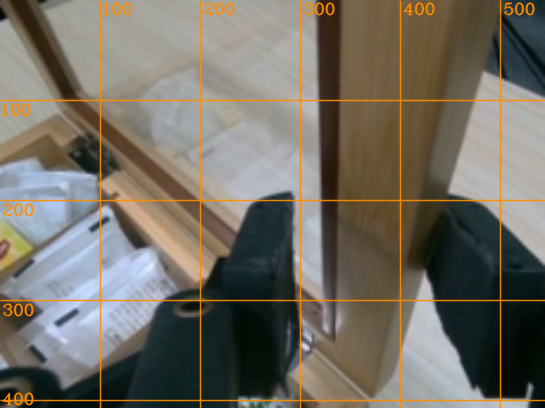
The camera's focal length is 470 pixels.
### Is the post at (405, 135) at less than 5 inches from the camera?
Yes

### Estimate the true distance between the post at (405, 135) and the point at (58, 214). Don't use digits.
Eight inches

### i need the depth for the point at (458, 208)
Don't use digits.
Three inches

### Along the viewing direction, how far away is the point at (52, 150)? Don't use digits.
Eleven inches

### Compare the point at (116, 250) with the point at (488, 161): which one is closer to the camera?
The point at (116, 250)

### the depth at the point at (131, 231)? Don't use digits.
Nine inches

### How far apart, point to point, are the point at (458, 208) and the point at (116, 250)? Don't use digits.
Seven inches

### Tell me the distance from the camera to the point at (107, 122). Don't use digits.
Nine inches

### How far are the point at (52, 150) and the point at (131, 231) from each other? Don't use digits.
Three inches

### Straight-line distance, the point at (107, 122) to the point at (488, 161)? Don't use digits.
Ten inches

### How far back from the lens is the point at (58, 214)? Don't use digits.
Nine inches

